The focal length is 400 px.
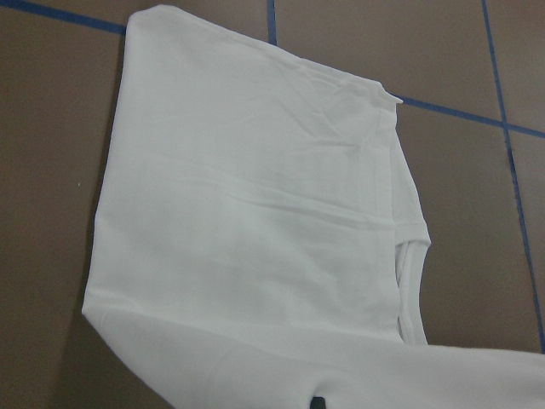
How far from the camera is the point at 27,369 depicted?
0.928 feet

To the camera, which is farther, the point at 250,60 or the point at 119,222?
the point at 250,60

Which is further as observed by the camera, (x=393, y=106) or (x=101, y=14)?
(x=393, y=106)

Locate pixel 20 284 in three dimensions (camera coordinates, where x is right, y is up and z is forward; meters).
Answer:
(-0.189, -0.058, 0.296)

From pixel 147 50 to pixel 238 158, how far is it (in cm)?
13.6

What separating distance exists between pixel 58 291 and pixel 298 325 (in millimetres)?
203

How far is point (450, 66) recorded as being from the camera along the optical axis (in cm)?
57.2

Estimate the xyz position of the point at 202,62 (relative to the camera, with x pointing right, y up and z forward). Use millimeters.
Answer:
(-72, 148, 405)

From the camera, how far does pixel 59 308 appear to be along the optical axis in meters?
0.30

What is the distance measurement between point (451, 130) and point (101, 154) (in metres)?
0.43

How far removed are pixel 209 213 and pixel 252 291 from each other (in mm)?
81

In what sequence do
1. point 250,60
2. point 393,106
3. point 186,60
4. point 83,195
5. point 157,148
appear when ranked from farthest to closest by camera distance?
point 393,106
point 250,60
point 186,60
point 157,148
point 83,195

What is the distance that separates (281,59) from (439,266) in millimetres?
297

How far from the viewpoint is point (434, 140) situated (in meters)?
0.51

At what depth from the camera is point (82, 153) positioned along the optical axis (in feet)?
1.12

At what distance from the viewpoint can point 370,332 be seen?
394 millimetres

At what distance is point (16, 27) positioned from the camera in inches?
13.63

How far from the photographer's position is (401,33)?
0.55m

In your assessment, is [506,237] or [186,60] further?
[506,237]

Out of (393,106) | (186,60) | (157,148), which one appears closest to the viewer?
(157,148)

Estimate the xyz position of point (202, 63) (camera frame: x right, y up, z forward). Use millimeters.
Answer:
(-72, 147, 405)

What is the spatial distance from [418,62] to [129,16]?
377 mm

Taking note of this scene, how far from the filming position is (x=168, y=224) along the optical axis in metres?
0.34
